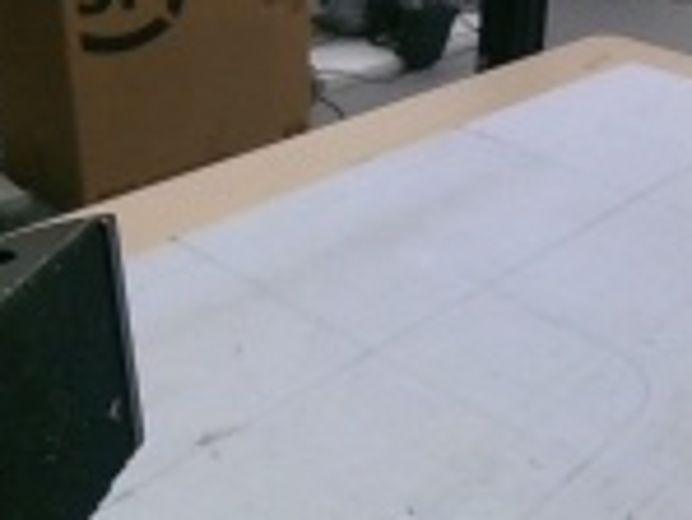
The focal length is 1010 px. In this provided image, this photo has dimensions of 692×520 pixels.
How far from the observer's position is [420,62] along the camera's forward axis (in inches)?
102.32

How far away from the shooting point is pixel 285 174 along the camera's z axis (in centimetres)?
55.8

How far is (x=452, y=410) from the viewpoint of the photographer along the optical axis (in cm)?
37.5

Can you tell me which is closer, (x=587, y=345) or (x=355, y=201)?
(x=587, y=345)

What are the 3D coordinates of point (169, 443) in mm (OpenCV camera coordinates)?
(-59, 63, 365)

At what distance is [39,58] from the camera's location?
1.786m

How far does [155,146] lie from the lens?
75.32 inches

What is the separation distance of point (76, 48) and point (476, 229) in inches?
53.76

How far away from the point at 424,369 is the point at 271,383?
2.31 inches

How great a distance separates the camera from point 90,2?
171.0 centimetres

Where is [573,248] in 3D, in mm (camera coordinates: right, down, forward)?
(111, -6, 482)

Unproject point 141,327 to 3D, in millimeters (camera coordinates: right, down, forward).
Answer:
(-80, 27, 428)

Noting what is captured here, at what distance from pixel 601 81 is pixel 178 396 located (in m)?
0.430

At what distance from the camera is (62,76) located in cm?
175.4

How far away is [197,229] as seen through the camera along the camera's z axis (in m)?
0.500

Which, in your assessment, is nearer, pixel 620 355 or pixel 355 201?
pixel 620 355

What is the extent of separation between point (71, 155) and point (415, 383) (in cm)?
153.7

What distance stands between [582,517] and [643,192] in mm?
259

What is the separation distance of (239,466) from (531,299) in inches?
6.16

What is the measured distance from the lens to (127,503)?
338 mm
